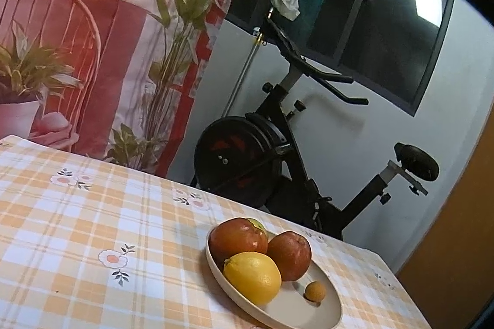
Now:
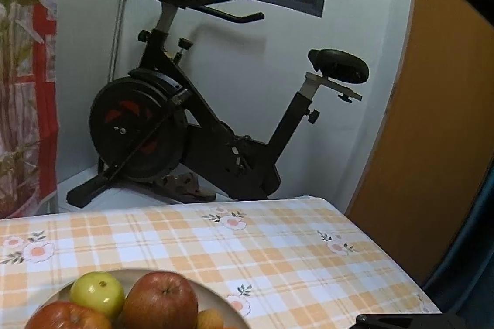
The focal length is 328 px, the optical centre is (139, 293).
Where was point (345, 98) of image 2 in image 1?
[414, 190]
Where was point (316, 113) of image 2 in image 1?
[387, 196]
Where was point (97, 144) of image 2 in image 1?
[198, 165]
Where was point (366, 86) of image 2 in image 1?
[434, 184]
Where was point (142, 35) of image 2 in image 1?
[266, 86]
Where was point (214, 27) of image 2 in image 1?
[324, 99]
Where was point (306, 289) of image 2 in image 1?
[361, 293]
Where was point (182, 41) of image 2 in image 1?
[298, 103]
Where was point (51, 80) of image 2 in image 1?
[192, 97]
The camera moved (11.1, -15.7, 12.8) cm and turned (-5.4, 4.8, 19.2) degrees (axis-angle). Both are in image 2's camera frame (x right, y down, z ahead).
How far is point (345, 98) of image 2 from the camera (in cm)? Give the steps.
Match in image 1: (414, 190)
Lens distortion: too large to triangulate
Estimated depth ≈ 76.4 cm
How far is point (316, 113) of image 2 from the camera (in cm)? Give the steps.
Match in image 1: (387, 196)
Lens distortion: too large to triangulate
Estimated depth ≈ 85.2 cm
